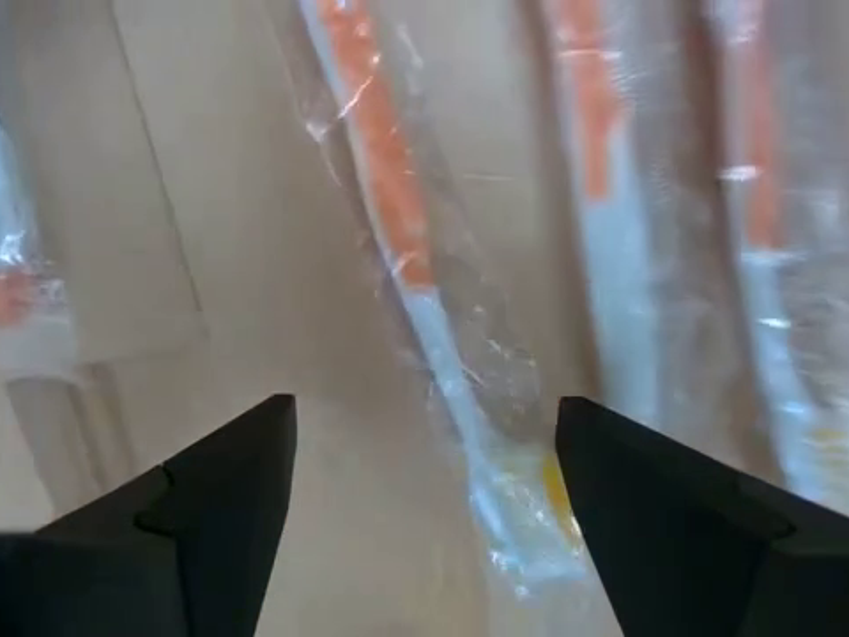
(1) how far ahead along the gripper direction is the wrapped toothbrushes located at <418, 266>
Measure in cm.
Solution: Around 1.0cm to go.
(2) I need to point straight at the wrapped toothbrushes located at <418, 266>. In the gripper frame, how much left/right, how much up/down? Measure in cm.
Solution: Go 0.2cm left and 2.7cm up.
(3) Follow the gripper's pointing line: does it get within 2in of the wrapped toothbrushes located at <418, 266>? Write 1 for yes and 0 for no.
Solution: 1
